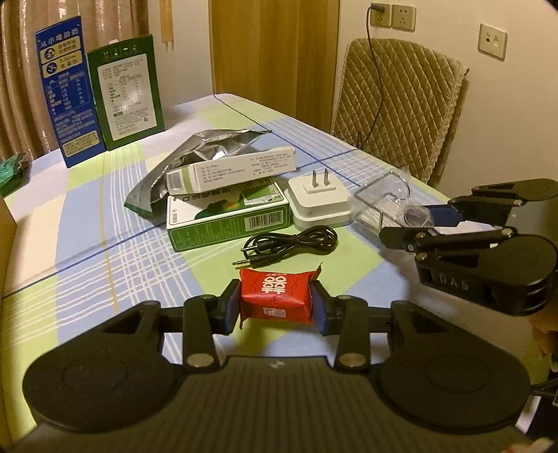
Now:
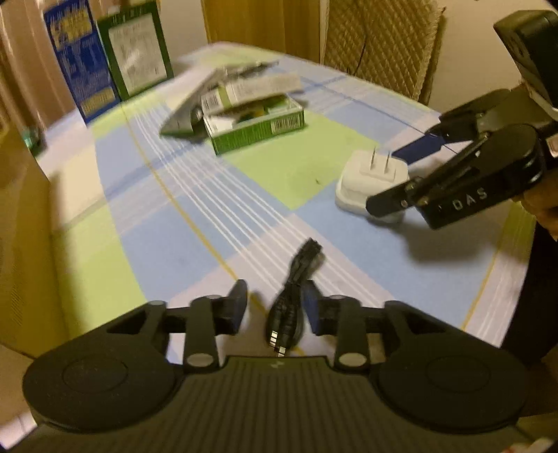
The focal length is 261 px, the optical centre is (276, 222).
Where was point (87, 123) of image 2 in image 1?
[68, 165]
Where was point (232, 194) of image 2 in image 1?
hidden
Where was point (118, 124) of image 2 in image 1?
[93, 177]
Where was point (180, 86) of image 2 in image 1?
[166, 143]
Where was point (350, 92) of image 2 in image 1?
[355, 173]
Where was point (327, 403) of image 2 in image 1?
on the gripper
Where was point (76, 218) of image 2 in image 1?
[27, 282]
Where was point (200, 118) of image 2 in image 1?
[163, 198]
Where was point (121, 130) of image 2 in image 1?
[93, 186]
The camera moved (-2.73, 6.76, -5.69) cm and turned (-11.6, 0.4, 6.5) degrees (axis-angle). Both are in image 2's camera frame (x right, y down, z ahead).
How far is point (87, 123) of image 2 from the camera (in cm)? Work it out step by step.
Match in image 1: (68, 165)
Lens distortion: too large to triangulate
Depth ≈ 39.6 cm
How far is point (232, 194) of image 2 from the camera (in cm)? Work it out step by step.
Match in image 1: hidden, so can't triangulate
Depth ≈ 24.8 cm
